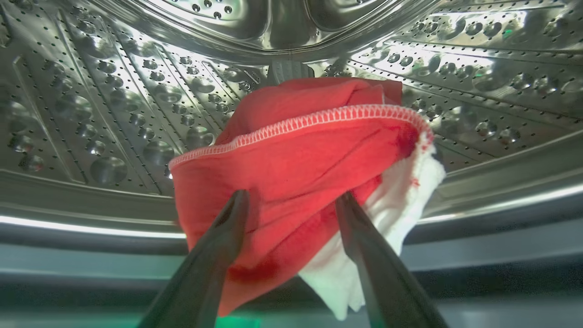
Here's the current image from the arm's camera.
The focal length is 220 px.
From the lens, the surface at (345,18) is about 11.0 in away.
